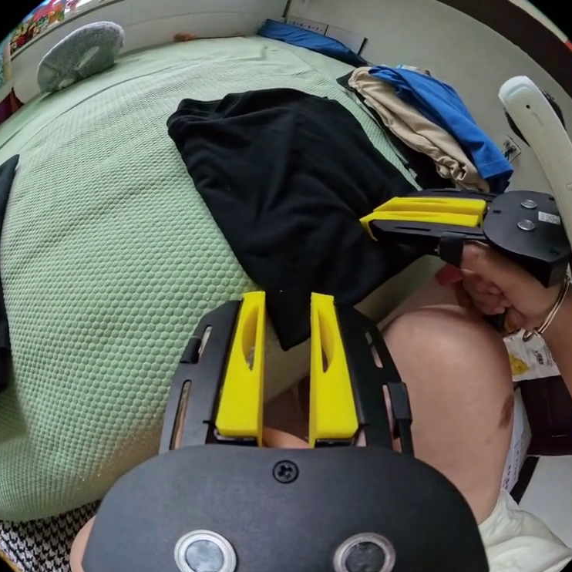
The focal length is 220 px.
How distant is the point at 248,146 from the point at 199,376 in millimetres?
265

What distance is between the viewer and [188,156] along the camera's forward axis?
0.230 m

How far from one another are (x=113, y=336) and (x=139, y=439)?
4.02 inches

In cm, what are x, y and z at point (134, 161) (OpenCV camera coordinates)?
(-20.9, -17.8, 23.4)

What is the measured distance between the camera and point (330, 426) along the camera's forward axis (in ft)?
0.199

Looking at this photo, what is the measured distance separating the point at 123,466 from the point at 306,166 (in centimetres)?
40.5

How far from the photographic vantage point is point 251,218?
213 mm

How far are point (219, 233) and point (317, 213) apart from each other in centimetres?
10.4

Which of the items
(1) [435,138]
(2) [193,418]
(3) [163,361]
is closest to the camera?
(2) [193,418]

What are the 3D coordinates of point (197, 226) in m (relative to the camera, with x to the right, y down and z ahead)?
(-0.092, -0.064, 0.215)

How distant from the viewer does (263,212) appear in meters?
0.217

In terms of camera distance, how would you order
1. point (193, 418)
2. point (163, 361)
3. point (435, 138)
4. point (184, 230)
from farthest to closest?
point (435, 138) → point (184, 230) → point (163, 361) → point (193, 418)

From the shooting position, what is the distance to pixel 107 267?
18.0 cm

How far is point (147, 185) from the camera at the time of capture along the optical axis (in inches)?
8.91

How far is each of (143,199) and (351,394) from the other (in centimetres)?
28.4

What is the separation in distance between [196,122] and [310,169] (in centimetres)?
15.9

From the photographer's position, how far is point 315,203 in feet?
0.751

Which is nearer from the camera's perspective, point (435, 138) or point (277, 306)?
point (277, 306)

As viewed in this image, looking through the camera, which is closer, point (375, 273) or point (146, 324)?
point (146, 324)

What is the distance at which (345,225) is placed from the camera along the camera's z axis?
22.9cm

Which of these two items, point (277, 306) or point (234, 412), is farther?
point (277, 306)

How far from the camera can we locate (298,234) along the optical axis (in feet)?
0.698

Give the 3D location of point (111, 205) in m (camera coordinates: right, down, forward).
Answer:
(-0.211, -0.103, 0.206)
